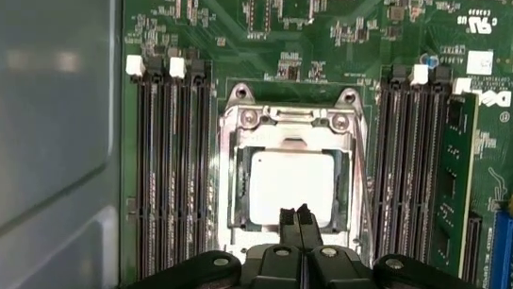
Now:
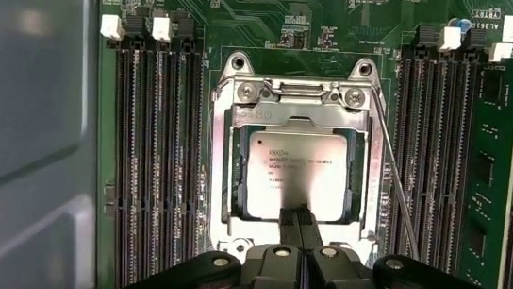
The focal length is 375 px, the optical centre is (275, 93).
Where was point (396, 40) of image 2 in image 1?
[376, 72]
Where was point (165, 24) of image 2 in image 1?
[180, 63]
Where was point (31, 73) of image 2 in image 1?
[73, 108]
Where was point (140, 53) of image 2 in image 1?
[158, 86]
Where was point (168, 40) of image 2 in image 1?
[182, 76]
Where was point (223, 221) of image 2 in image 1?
[228, 227]
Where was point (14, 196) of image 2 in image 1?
[61, 210]
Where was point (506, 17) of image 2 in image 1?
[470, 52]
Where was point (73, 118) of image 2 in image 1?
[102, 141]
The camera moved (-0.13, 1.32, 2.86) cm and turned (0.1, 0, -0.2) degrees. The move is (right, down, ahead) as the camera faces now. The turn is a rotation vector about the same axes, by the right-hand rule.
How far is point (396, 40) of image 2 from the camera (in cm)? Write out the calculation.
Match in image 1: (376, 72)
Lens distortion: small
Corrected for the turn = (376, 72) rotated by (-0.1, 0, 0.2) degrees = (376, 73)
Shift in y = 73 − 40 = 33 px
Pixels from centre = 73 − 93 = -20 px
Depth = (focal length × move down − pixels from centre × move ahead) / shift = (375 × 1.32 − (-20) × 2.86) / 33 = (495 − (-57.2)) / 33 = 552.2 / 33 = 16.7 cm
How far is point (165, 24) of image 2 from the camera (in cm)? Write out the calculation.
Match in image 1: (180, 63)
Lens distortion: small
Corrected for the turn = (180, 63) rotated by (-0.1, 0, 0.2) degrees = (180, 63)
Shift in y = 63 − 24 = 39 px
Pixels from centre = 63 − 93 = -30 px
Depth = (focal length × move down − pixels from centre × move ahead) / shift = (375 × 1.32 − (-30) × 2.86) / 39 = (495 − (-85.8)) / 39 = 580.8 / 39 = 14.9 cm
